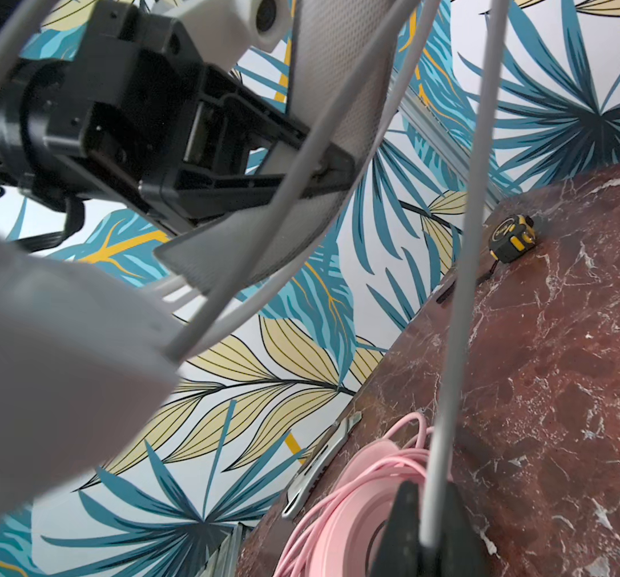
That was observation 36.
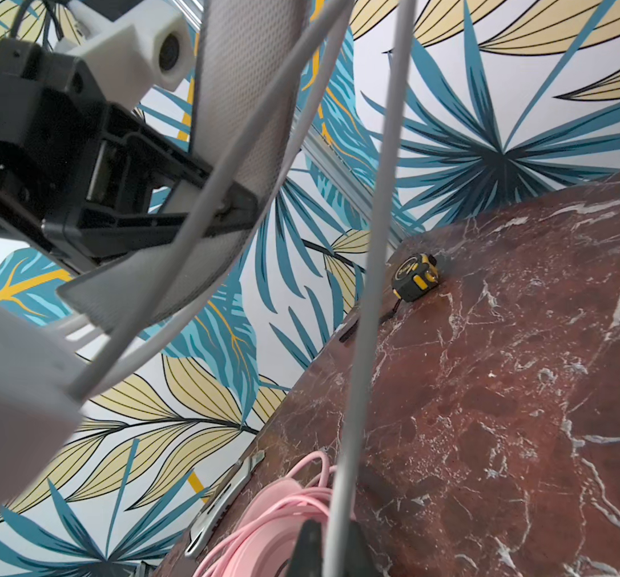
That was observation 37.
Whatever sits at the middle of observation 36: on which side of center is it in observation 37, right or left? left
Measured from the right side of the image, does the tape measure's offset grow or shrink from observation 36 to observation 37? grow
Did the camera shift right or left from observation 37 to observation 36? left
